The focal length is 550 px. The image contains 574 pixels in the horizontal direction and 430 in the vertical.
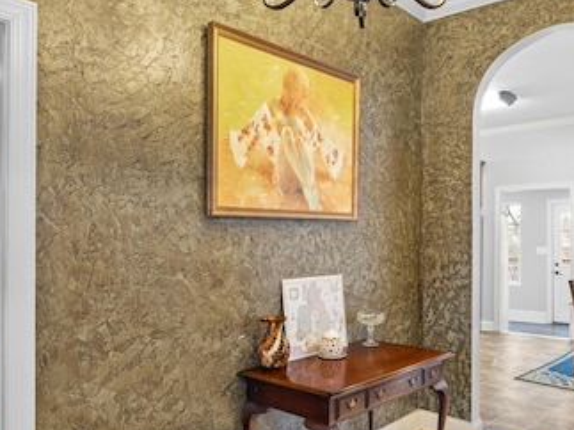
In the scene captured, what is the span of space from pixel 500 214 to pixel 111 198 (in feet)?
24.3

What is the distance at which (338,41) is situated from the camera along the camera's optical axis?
3144 mm

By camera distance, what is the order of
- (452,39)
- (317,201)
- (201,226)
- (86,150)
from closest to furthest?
(86,150), (201,226), (317,201), (452,39)

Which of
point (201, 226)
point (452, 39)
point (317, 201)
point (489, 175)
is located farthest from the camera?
point (489, 175)

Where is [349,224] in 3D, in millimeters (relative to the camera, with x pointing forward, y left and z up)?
(3240, -371, -56)

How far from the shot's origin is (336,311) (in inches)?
120

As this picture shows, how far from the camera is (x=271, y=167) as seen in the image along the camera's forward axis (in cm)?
267

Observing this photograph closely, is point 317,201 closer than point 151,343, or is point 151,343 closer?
point 151,343

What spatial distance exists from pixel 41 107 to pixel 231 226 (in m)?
0.97

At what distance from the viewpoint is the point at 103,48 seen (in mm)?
2031

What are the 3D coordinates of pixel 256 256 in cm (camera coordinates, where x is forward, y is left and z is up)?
(265, 14, -20)

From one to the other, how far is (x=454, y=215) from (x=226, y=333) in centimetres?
190

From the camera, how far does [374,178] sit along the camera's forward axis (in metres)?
3.45

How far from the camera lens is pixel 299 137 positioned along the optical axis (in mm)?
2830

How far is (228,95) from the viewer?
2.46 m

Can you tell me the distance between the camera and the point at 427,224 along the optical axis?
3814 mm

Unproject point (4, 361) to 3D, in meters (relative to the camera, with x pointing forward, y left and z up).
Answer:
(1.77, 0.90, -0.47)

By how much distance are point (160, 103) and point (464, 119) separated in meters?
2.24

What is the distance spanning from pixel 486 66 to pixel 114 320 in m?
2.83

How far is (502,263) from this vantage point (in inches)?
324

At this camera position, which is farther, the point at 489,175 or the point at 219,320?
the point at 489,175

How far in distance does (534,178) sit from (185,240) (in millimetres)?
6943

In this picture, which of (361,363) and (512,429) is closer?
(361,363)
